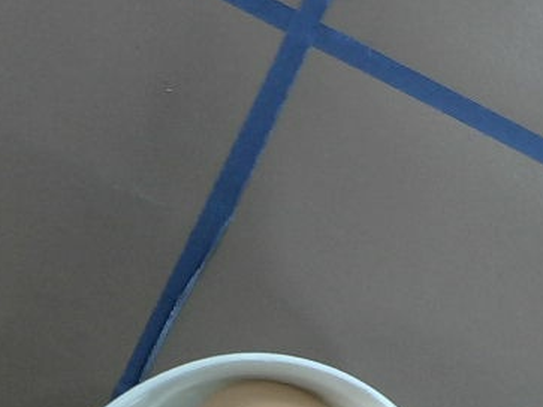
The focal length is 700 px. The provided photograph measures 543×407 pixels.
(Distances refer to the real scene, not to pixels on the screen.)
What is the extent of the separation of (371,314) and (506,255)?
0.187 ft

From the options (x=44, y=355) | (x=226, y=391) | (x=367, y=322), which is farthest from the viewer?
(x=367, y=322)

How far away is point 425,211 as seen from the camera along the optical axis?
25.1 centimetres

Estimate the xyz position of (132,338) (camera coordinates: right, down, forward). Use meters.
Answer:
(-0.044, 0.043, 0.226)

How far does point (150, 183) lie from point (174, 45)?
0.050 m

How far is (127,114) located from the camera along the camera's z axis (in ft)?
0.773

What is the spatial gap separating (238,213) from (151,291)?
3.8cm

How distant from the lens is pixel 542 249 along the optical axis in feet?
0.846

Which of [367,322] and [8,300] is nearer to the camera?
[8,300]

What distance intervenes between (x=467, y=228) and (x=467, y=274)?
17mm

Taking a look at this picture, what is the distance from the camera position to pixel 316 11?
0.834 ft

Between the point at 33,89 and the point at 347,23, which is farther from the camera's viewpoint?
the point at 347,23

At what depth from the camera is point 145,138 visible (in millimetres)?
236

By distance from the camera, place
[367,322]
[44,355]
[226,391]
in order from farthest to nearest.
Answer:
[367,322] → [44,355] → [226,391]

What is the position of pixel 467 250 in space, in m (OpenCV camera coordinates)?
(0.071, 0.017, 0.252)

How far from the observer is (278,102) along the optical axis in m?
0.246

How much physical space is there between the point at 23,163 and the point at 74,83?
31 millimetres

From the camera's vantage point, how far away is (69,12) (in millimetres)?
237

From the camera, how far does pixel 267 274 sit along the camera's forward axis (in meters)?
0.237

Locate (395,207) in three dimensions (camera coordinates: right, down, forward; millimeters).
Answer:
(45, 1, 249)

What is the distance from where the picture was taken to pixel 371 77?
25.5 cm

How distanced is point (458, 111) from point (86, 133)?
0.135 metres

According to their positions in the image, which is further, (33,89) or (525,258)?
(525,258)
